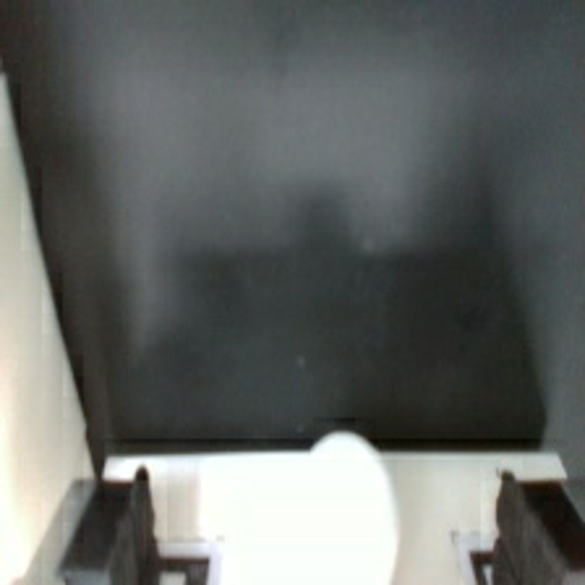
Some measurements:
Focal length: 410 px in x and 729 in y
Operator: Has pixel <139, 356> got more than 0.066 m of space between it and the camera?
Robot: Yes
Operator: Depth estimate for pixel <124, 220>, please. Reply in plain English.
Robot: 0.085 m from the camera.
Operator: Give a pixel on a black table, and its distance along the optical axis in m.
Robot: <314, 236>, 0.087 m
